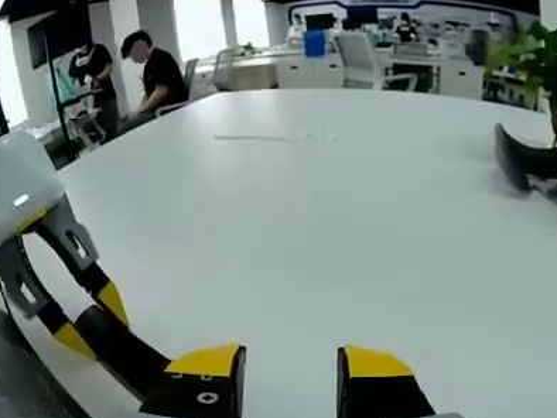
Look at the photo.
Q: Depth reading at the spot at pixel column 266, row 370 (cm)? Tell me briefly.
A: 19.7 centimetres.
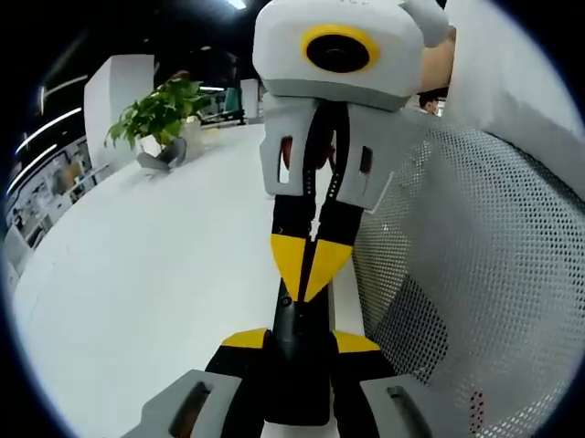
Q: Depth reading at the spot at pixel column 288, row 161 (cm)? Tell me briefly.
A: 10.8 centimetres.
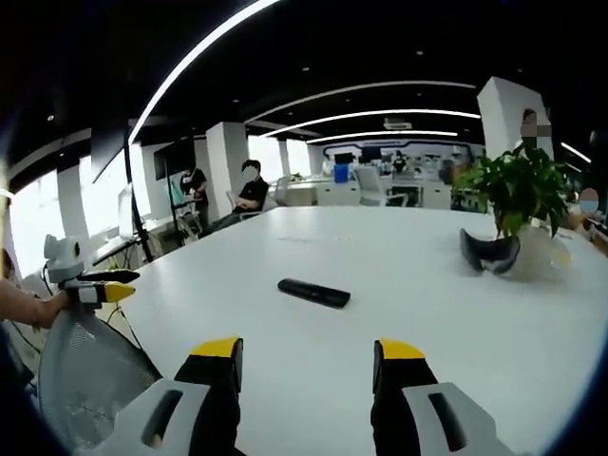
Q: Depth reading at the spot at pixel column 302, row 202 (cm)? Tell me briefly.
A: 306.6 centimetres.
